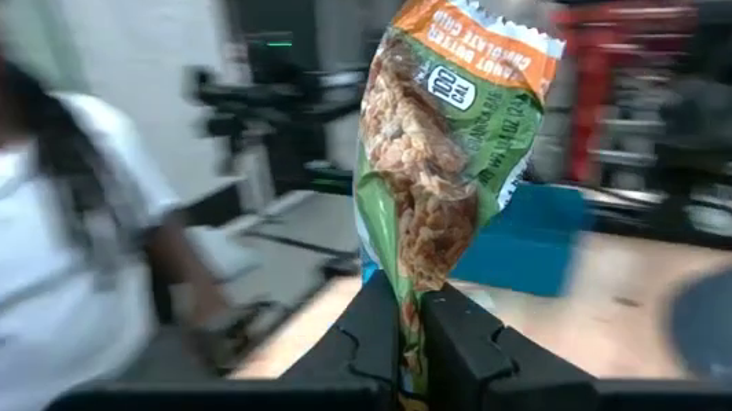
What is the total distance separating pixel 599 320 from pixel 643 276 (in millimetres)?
116

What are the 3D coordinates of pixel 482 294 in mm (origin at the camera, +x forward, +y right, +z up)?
(504, 131, -101)

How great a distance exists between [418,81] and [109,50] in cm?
233.5

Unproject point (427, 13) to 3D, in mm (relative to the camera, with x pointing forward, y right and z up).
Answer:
(100, 14, 43)

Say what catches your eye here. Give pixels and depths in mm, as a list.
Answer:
- green-and-orange granola bar [447,134]: 98 mm

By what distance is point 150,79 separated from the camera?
7.148 ft

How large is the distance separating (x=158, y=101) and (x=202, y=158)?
39.7cm

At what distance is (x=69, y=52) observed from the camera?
187.3 cm

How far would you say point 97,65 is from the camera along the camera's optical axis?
1.97m

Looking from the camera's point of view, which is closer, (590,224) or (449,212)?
(449,212)

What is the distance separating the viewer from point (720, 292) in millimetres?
480

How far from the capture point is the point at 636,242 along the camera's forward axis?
1.969ft

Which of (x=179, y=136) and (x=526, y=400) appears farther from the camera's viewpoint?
(x=179, y=136)

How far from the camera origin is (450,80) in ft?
0.32

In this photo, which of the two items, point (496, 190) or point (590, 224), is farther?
point (590, 224)

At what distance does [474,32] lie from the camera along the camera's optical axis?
3.91 inches

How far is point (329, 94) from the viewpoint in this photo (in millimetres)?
882

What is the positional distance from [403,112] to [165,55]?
2458 mm
